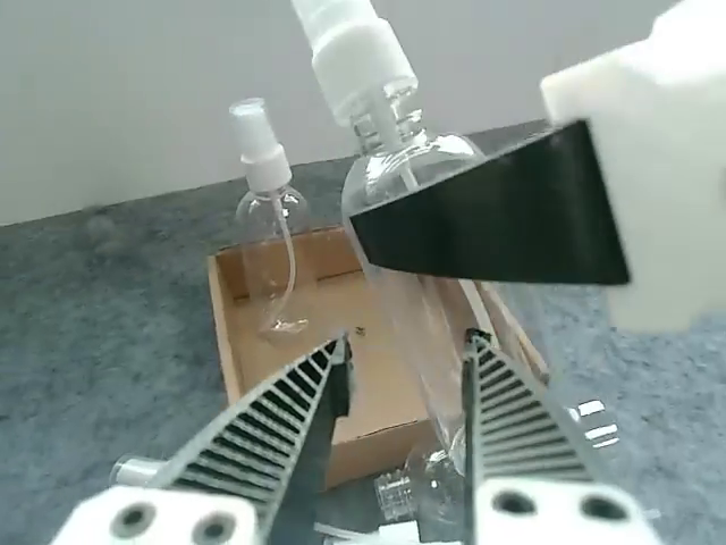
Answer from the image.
what depth is the spot at (141, 243) at
Give it in metres. Number only.
Answer: 0.400
Say the depth of the spot at (220, 276). Give it in metres. Number only.
Answer: 0.319
Depth reading at the spot at (86, 58), in metres? Number only.
Answer: 0.378
Give me the range from the camera to the spot at (134, 167). Give it in metres. Number only.
Answer: 0.434
Is the spot at (661, 260) or is the spot at (293, 105) the farther one from the camera?
Answer: spot at (293, 105)
Would you say the spot at (90, 480) lies more than 0.53 meters from where the camera is? Yes or no?
Answer: no
